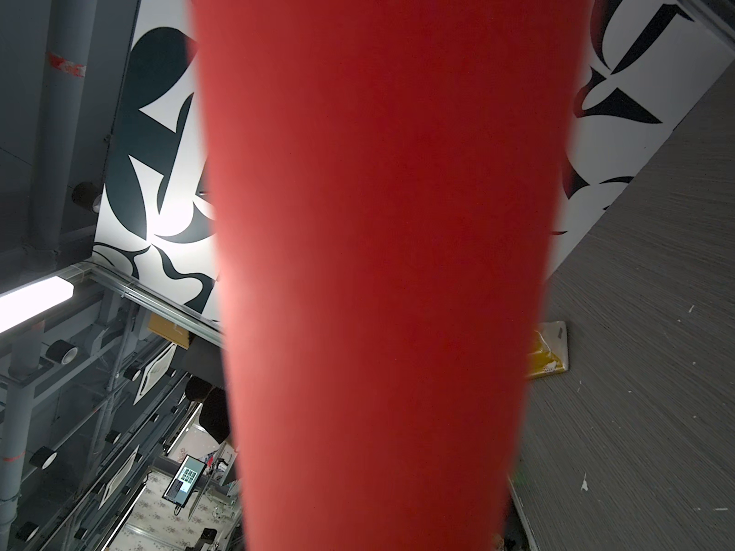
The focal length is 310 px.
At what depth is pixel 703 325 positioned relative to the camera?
1.241 ft

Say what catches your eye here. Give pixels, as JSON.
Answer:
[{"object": "paper", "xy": [375, 239]}]

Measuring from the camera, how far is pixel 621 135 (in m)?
0.61

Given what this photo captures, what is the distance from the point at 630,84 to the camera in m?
0.57

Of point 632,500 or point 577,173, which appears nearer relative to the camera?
point 632,500

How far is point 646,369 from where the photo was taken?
412 millimetres

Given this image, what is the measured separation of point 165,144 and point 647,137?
0.95m

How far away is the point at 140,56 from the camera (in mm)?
577

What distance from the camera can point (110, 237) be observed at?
0.71 metres

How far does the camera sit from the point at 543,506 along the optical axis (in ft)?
0.24

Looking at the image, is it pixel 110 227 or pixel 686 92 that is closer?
pixel 686 92

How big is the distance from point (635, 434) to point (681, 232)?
0.27 meters

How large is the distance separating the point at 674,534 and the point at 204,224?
853 mm

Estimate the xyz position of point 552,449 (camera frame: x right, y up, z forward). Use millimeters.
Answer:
(279, -245, 474)

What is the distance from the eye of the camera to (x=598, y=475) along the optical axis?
404 millimetres

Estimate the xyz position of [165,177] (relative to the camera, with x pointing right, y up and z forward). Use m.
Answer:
(-0.442, 0.198, 0.657)

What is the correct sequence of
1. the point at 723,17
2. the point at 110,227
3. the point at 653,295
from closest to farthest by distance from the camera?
the point at 653,295 < the point at 723,17 < the point at 110,227

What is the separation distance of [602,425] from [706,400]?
11.3 centimetres
